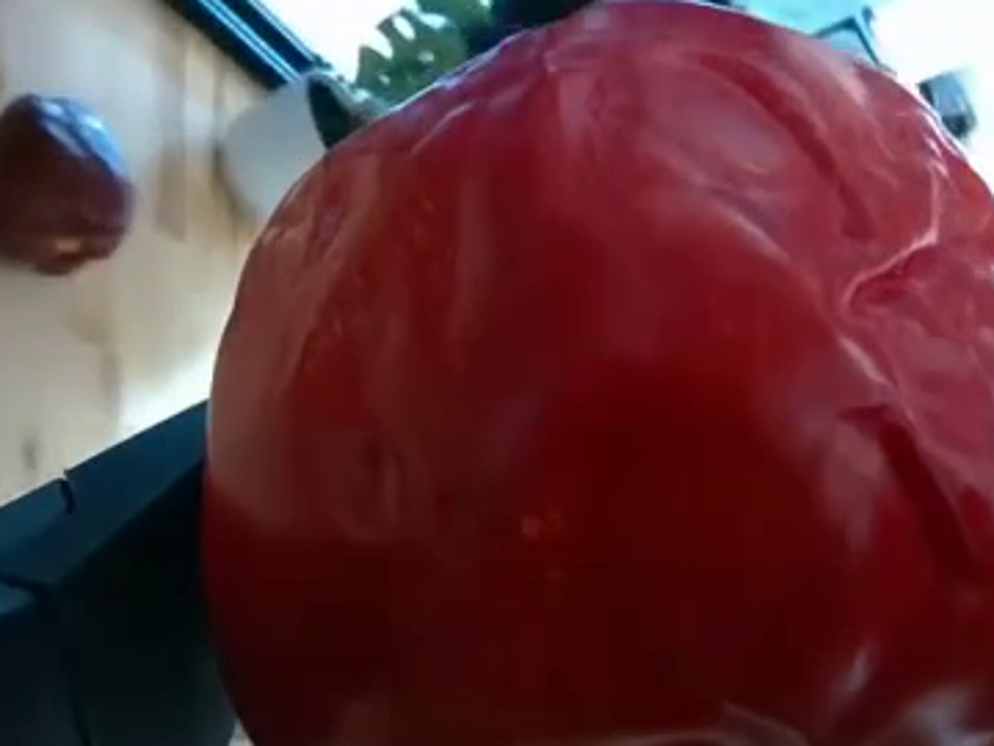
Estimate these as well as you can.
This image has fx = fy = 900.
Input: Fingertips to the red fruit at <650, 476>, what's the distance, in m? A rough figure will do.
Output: 0.05
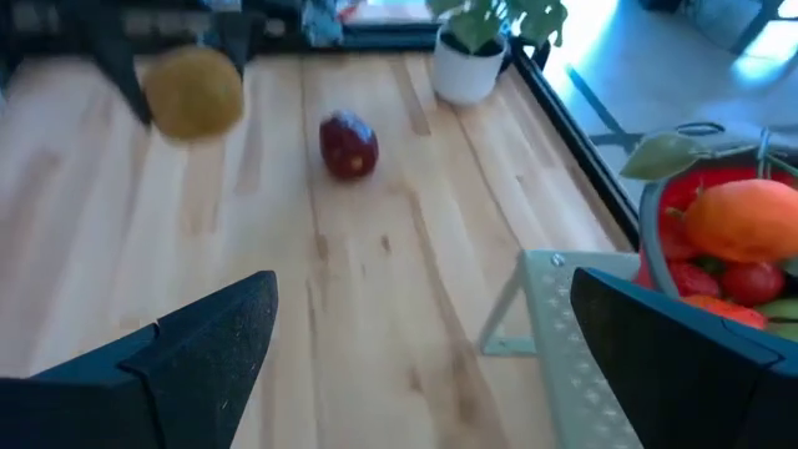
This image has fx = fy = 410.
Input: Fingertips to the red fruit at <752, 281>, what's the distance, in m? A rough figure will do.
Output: 0.18
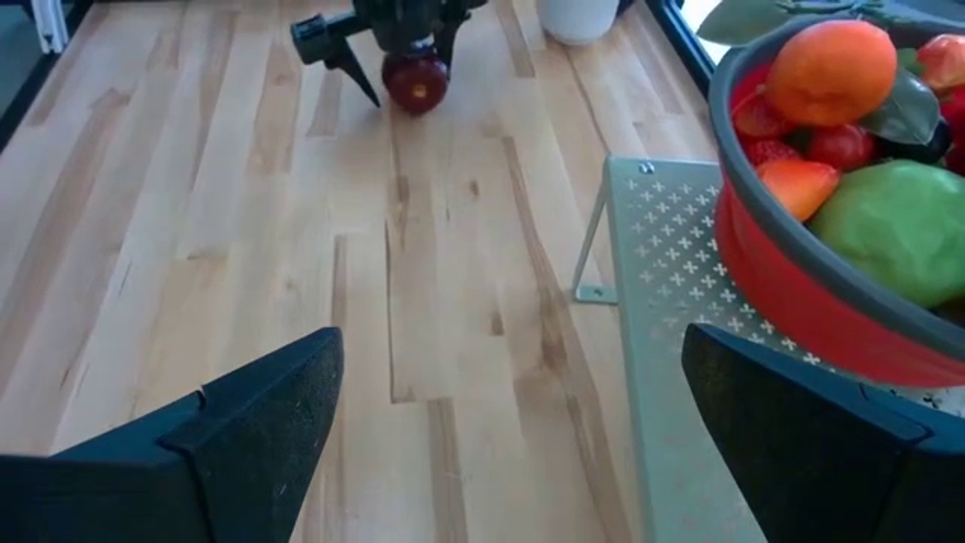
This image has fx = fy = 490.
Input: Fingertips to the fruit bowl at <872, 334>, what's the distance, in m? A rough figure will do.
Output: 0.15
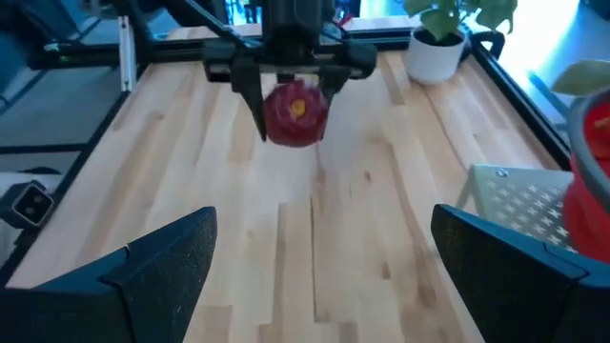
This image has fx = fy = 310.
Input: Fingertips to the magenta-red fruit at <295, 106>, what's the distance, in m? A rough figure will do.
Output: 0.20
